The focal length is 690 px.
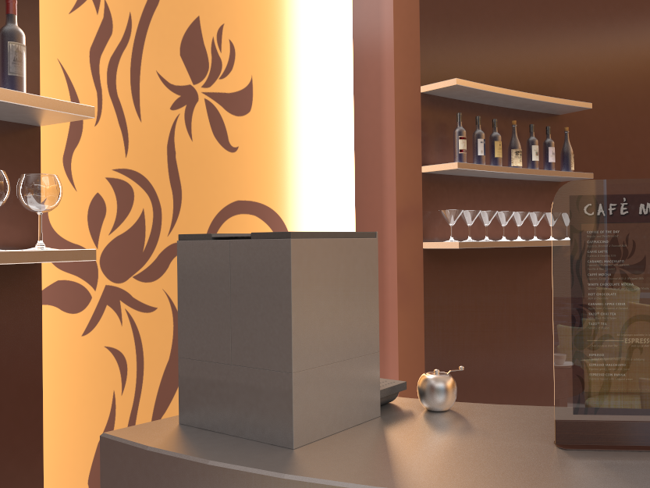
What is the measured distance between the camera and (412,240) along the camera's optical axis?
3897mm

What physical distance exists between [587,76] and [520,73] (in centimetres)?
66

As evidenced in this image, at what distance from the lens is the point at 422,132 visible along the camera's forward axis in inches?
151

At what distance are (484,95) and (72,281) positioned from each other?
2427mm

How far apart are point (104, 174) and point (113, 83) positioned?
17.1 inches

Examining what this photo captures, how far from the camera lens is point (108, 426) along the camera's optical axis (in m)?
3.23

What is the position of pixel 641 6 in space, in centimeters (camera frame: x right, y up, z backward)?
(229, 171, -496)

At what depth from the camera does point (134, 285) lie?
10.9ft

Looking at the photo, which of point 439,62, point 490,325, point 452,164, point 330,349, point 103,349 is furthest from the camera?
point 490,325

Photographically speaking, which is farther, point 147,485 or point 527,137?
point 527,137

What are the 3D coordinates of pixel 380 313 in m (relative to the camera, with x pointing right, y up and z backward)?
(0.40, -0.50, -4.99)

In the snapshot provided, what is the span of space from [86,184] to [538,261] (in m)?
2.83

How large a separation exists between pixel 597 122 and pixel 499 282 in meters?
1.44

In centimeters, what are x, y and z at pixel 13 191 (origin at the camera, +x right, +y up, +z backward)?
(-94, 16, -210)

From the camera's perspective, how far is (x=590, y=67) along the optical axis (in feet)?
15.5

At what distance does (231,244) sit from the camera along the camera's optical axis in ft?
3.81

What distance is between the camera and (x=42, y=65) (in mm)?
2992

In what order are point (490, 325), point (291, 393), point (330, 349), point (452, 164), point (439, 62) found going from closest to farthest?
point (291, 393), point (330, 349), point (452, 164), point (439, 62), point (490, 325)

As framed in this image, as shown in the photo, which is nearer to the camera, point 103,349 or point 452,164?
point 103,349

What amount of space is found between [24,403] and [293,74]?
2.63 meters

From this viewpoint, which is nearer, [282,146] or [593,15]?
[282,146]

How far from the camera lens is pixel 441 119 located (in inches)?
155

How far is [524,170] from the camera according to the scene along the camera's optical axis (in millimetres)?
4016
